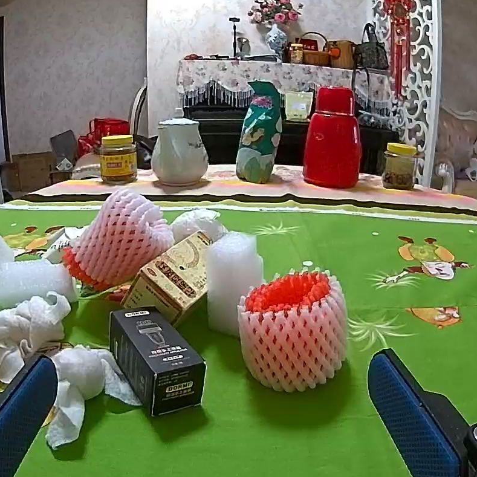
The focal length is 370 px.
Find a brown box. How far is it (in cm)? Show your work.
Location: (176, 277)
Edges: (148, 262), (206, 291)
Apparent span = √((206 − 148)² + (291 − 262)²) = 65 px
Actual span ≈ 5.5 cm
Depth = focal length × actual span ÷ apparent span = 370 × 5.5 ÷ 65 = 31.3 cm
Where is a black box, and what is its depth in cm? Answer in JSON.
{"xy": [158, 361], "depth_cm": 23.3}
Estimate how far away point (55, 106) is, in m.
3.650
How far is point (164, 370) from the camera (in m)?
0.226
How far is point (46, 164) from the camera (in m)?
3.786
